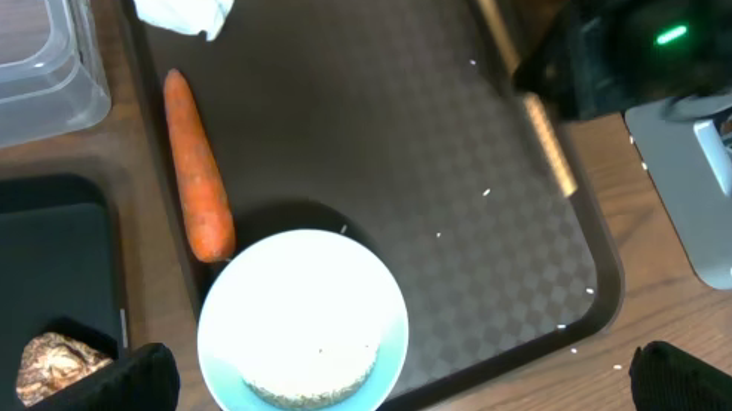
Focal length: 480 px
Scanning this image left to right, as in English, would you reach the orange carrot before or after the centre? before
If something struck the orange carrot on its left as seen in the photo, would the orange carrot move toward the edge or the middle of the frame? the middle
